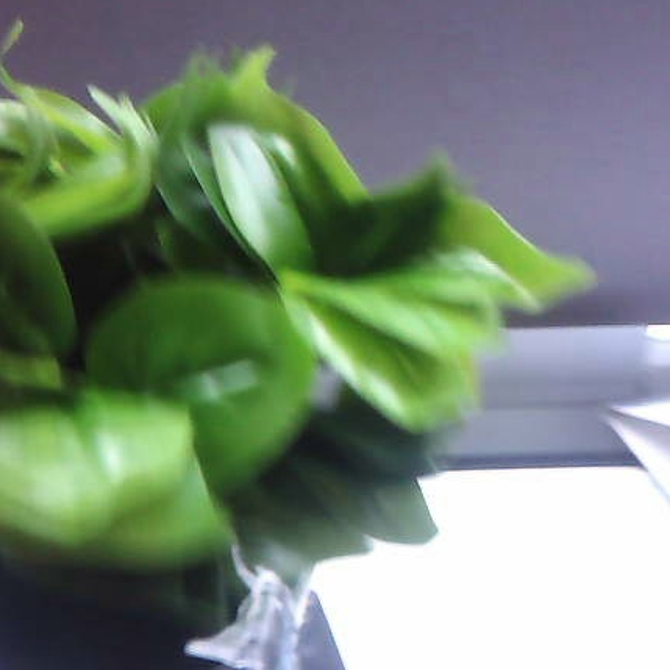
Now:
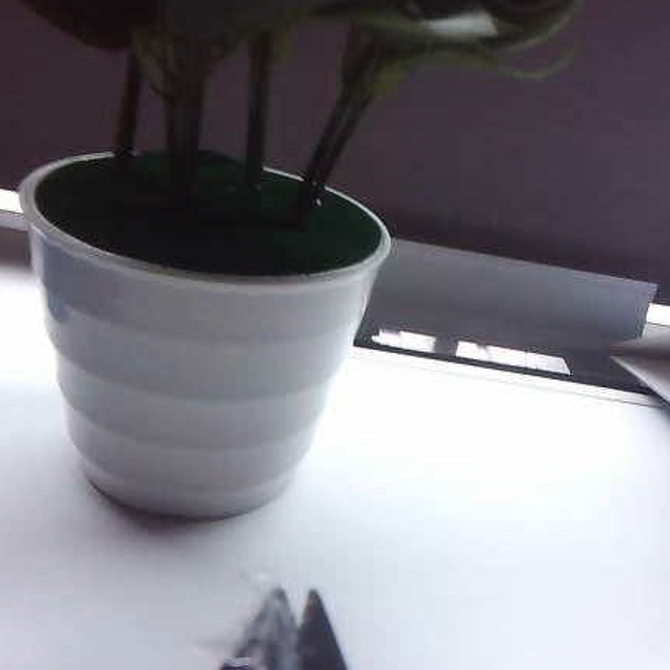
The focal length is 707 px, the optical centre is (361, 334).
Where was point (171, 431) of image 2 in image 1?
out of view
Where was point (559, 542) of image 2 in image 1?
out of view
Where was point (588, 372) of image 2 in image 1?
[582, 448]
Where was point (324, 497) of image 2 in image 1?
out of view
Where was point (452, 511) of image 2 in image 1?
out of view
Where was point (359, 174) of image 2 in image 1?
hidden
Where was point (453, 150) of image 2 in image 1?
hidden
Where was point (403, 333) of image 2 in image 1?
hidden
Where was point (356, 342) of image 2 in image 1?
hidden
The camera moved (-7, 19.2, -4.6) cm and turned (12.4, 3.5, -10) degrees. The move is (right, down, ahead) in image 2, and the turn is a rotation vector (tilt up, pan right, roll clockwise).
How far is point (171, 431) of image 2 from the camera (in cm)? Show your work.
Match in image 1: out of view, so can't triangulate
Estimated depth ≈ 30.1 cm
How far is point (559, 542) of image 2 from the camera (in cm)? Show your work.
Match in image 1: out of view, so can't triangulate
Estimated depth ≈ 36.6 cm
